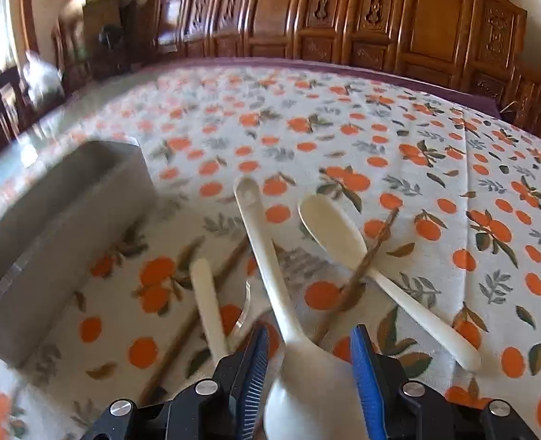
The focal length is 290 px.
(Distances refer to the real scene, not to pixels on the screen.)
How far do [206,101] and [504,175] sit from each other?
17.50 inches

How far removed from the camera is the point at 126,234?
0.224m

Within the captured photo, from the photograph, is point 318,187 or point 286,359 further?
point 318,187

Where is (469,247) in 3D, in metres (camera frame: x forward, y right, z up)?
(0.184, 0.150, -0.017)

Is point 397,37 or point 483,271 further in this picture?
point 397,37

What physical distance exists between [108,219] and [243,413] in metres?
0.190

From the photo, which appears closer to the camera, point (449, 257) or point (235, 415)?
point (235, 415)

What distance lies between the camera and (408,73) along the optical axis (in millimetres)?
943

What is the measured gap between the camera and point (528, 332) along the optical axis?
12.5 centimetres

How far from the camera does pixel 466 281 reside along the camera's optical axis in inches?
6.39

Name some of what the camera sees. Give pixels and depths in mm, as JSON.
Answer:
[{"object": "white spoon", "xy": [298, 345], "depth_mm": 113}]

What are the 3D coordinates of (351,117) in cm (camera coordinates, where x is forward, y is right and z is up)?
(35.5, 10.2, 13.6)

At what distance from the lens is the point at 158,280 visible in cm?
18.6

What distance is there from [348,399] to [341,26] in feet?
4.210

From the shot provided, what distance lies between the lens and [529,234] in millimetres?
189

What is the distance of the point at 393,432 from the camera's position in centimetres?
5.3

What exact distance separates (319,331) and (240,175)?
0.166m

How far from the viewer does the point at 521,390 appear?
0.099 metres
